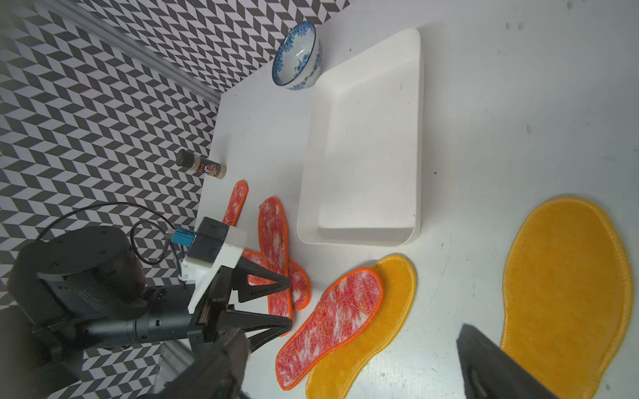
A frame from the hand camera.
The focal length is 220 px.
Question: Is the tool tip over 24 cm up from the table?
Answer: Nope.

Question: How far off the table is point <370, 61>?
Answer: 2.4 cm.

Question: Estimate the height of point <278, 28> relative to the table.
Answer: 3.5 cm.

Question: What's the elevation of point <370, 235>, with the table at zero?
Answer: 0.0 cm.

